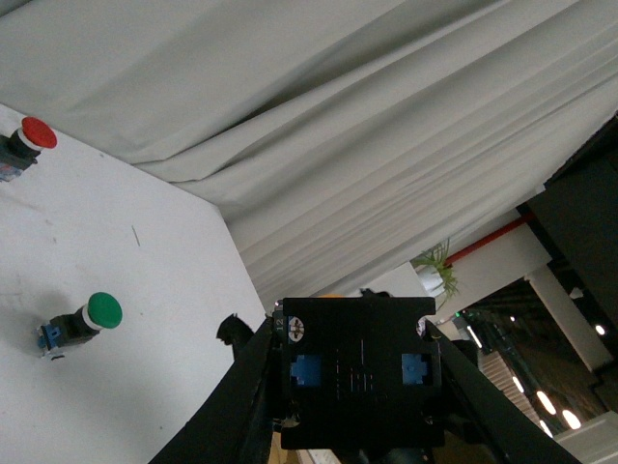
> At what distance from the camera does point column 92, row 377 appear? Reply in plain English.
The range from the camera to point column 92, row 377 is 40.0cm.
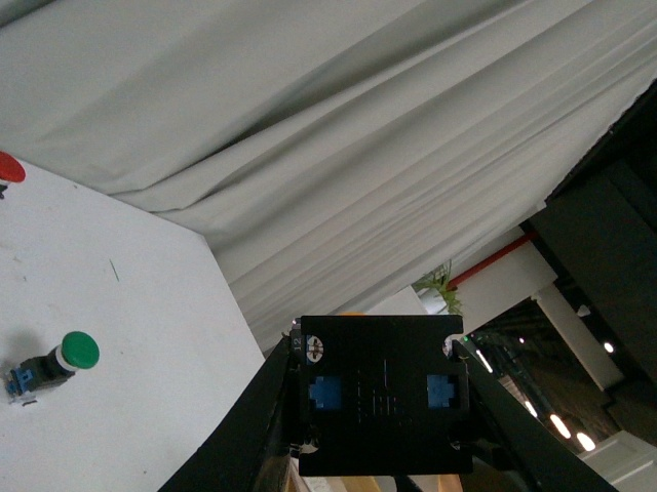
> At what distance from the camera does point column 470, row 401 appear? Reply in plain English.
The range from the camera to point column 470, row 401 is 7.9cm.
